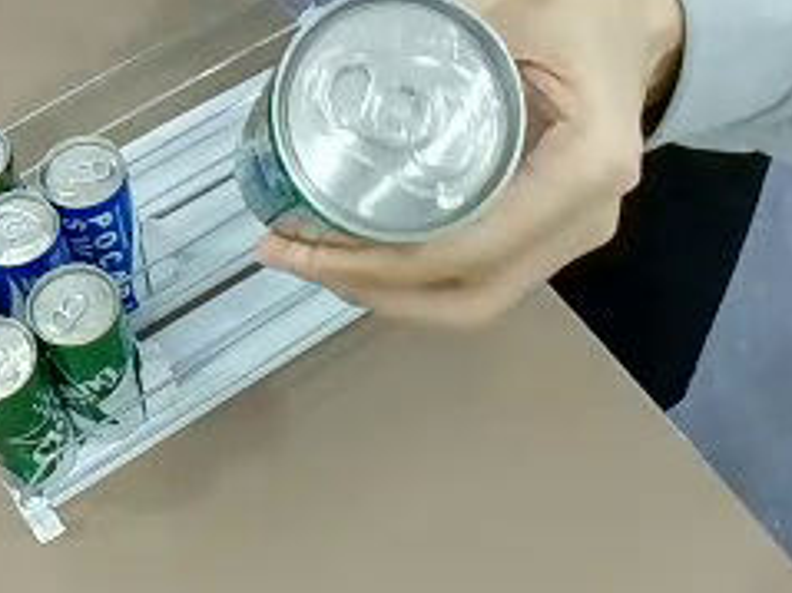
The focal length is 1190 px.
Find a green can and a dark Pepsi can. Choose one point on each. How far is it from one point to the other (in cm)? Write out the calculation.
Green can: pixel (8, 399), depth ≈ 61.9 cm
Dark Pepsi can: pixel (14, 236), depth ≈ 65.7 cm
Difference in the image plane ≈ 9.1 cm
Depth difference = 65.7 - 61.9 = 3.8 cm
Total distance = √(difference in the image plane² + depth difference²) = √(9.1² + 3.8²) = 9.9 cm
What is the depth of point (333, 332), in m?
0.79
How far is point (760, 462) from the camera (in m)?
1.71
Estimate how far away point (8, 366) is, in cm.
62.2
